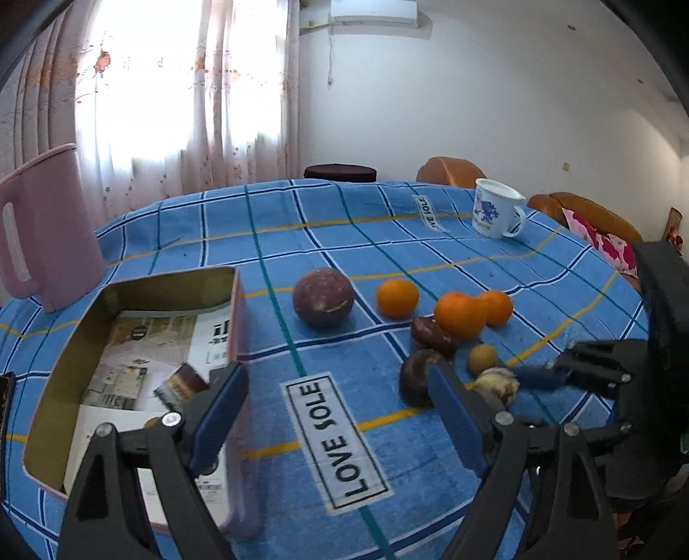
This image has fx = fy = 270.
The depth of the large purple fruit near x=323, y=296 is 198 millimetres.
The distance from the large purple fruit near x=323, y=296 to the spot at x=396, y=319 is 75 millimetres.
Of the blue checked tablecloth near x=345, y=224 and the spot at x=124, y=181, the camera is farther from the spot at x=124, y=181.
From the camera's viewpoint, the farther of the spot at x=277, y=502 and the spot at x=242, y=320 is the spot at x=242, y=320.
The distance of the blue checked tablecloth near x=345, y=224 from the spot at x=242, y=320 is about 270 millimetres.
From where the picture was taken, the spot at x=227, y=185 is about 1438 millimetres away.
